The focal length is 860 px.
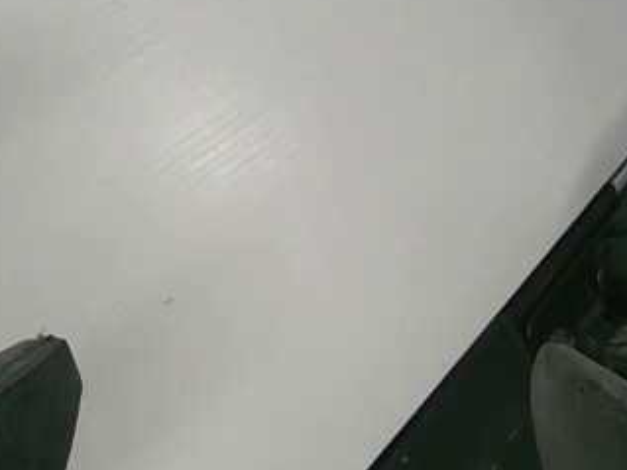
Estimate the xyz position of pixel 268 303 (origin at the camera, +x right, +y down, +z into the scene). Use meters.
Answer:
(-0.021, 0.033, 0.404)

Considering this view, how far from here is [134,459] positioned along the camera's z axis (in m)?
0.36

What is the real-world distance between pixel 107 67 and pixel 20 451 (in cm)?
25.3

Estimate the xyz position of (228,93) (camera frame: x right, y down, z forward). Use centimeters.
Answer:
(-3.8, -6.4, 39.0)

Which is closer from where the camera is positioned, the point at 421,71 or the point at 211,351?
the point at 211,351

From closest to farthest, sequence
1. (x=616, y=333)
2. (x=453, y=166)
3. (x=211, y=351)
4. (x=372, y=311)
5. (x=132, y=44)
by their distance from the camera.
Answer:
1. (x=132, y=44)
2. (x=211, y=351)
3. (x=372, y=311)
4. (x=453, y=166)
5. (x=616, y=333)

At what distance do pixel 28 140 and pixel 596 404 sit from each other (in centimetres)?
27.1

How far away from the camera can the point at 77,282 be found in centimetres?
34.3

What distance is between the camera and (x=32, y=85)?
33.2 centimetres

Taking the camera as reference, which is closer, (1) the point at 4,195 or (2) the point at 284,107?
(1) the point at 4,195

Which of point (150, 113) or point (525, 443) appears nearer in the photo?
point (150, 113)

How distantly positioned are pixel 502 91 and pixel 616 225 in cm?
13.7

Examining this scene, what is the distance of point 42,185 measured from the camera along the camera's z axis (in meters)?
0.33

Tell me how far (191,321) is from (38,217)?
3.24 inches

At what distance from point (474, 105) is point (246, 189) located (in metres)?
0.17

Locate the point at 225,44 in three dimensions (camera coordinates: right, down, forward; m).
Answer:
(-0.040, -0.086, 0.389)

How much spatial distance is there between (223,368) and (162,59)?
0.14 meters

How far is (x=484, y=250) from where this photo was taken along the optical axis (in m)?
0.51

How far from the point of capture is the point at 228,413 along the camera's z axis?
1.276 ft

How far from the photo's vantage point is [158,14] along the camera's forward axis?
1.206 ft

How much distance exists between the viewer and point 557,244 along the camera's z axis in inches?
21.82

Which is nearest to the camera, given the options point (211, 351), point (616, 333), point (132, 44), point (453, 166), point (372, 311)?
point (132, 44)

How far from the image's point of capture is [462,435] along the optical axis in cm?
48.9
